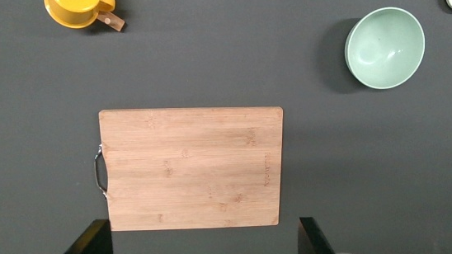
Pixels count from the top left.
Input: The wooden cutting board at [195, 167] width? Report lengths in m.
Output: around 0.324 m
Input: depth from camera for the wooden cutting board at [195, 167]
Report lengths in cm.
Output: around 60.3 cm
